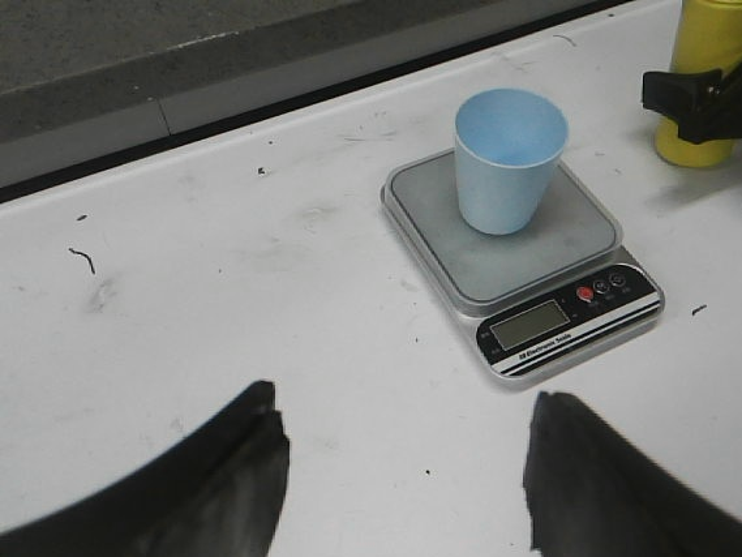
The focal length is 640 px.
[request] For the log: distance between the cup at x=511, y=131 and the scale at x=543, y=296? Answer in inches. Answer in JSON.
[reply] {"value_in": 4.7}
[request] need width of the cup
Answer in inches. Answer in JSON.
[reply] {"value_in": 2.6}
[request] Give me the longest visible dimension of the cup. Answer in inches. Answer in JSON.
[reply] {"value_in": 3.9}
